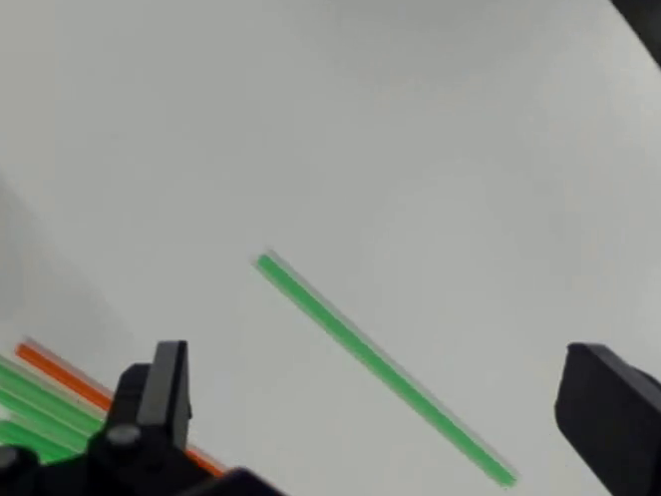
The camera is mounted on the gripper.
which nearer the spot at pixel (35, 81) vs the spot at pixel (544, 214): The spot at pixel (35, 81).
the spot at pixel (71, 478) distance to camera: 4.2 inches.
less depth (the spot at pixel (131, 480) vs the spot at pixel (97, 302)): The spot at pixel (131, 480).
Distance (the spot at pixel (131, 480), the spot at pixel (97, 302)): 13.8 inches.
the spot at pixel (87, 240) depth value: 16.6 inches.
the spot at pixel (193, 17) depth from viewpoint: 16.3 inches.
